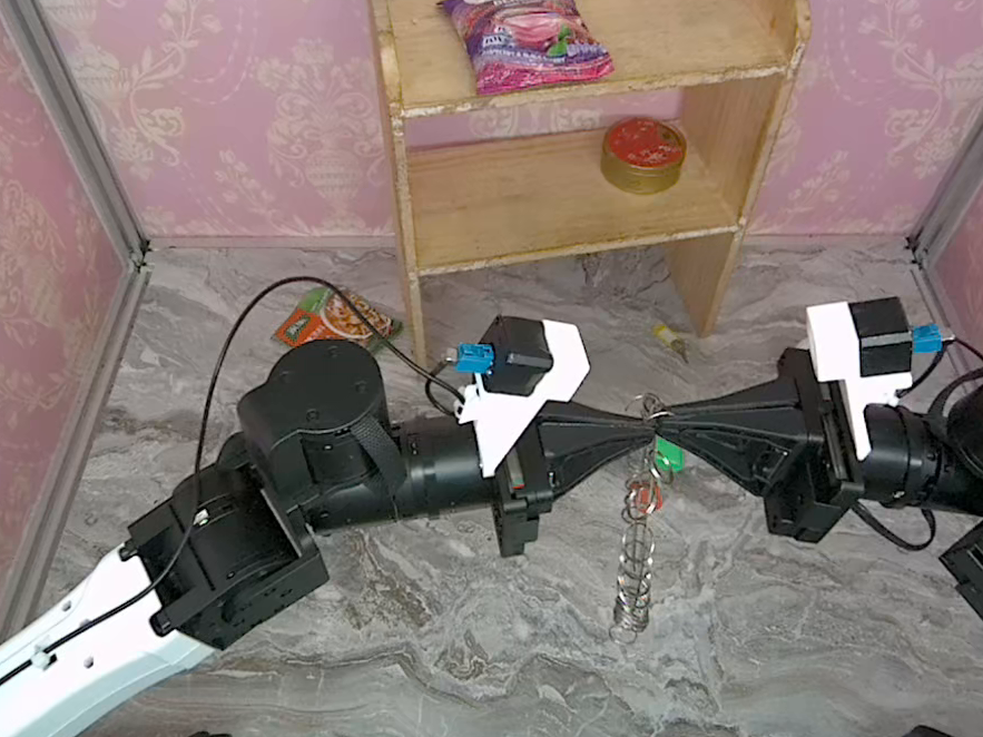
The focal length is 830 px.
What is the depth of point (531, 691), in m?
0.829
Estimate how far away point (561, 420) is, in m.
0.475
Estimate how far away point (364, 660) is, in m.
0.849
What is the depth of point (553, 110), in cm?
110.1
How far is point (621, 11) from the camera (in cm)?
85.3
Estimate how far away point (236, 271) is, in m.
1.209
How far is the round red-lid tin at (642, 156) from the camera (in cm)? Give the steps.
Actual size ≈ 9.8 cm
Endpoints: (603, 143), (682, 169)
Size in the image = √((682 - 603)² + (169 - 143)²) = 83 px
Depth = focal length × actual size / size in the image = 830 × 9.8 / 83 = 98.0 cm
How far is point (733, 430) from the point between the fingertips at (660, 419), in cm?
4.2
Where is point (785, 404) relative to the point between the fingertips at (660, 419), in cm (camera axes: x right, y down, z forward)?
6.8, -1.1, -1.9
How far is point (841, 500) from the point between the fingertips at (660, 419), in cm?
10.6
